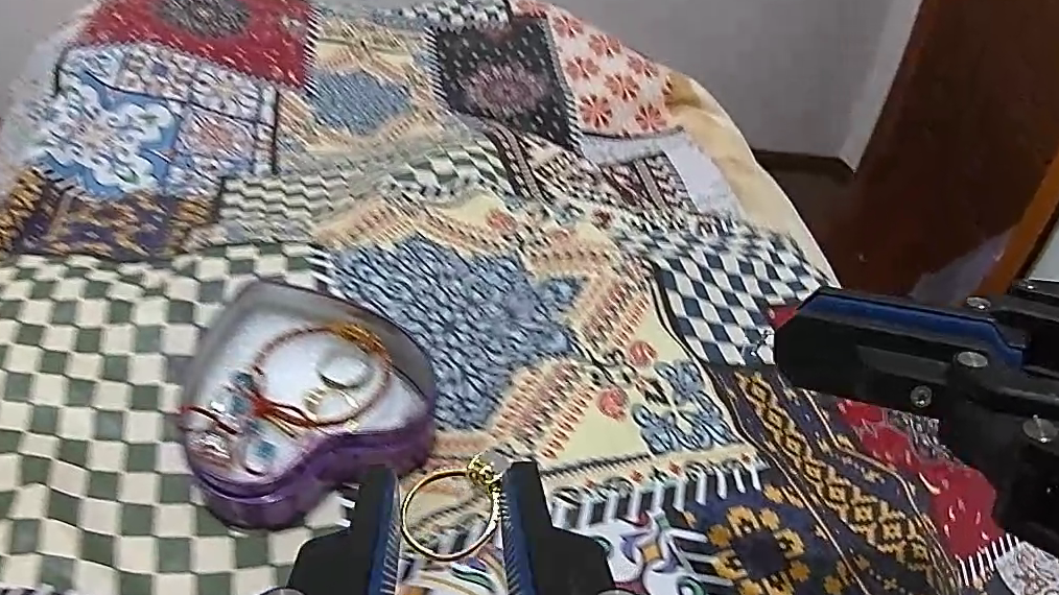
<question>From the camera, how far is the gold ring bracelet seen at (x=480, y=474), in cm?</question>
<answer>approx. 23.0 cm</answer>
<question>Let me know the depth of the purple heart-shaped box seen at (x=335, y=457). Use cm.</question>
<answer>approx. 22.7 cm</answer>
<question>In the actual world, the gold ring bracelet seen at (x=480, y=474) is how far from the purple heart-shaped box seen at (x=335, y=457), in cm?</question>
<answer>approx. 5.3 cm</answer>
